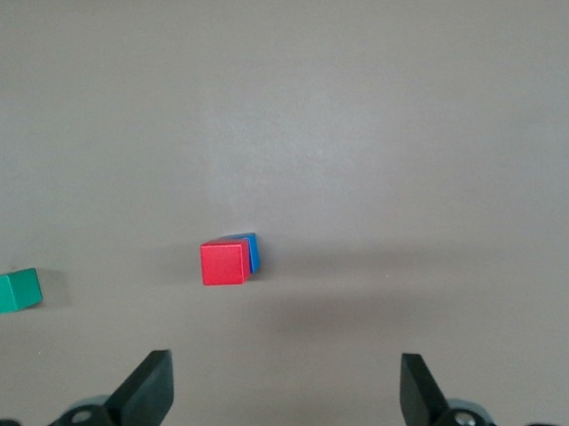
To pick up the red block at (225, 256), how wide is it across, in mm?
I'd estimate 56 mm.

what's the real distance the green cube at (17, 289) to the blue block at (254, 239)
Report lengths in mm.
Approximately 323 mm.

